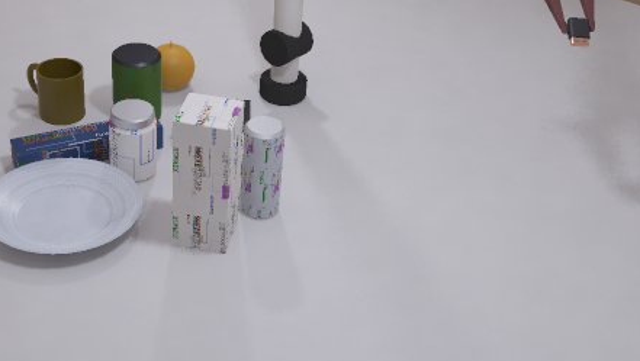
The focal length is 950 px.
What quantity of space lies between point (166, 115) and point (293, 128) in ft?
0.66

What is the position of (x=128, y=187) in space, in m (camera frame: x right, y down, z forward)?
(-0.259, 0.010, 1.277)

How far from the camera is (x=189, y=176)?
1153 millimetres

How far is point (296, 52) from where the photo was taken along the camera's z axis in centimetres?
148.0

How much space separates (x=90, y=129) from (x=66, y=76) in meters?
0.15

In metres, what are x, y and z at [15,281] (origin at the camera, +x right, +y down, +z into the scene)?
(-0.367, 0.122, 1.134)

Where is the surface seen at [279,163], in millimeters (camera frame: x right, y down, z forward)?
(-53, -23, 1238)

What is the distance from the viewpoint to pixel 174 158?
1.14m

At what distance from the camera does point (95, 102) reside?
148.4 cm

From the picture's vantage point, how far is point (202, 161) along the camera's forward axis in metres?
1.14

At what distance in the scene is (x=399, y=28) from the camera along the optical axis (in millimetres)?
1794

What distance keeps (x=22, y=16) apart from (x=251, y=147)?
714 millimetres

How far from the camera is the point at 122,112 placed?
127.5cm

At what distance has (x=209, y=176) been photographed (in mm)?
1148

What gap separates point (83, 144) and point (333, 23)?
63.3 centimetres

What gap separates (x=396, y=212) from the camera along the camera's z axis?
1.32 meters
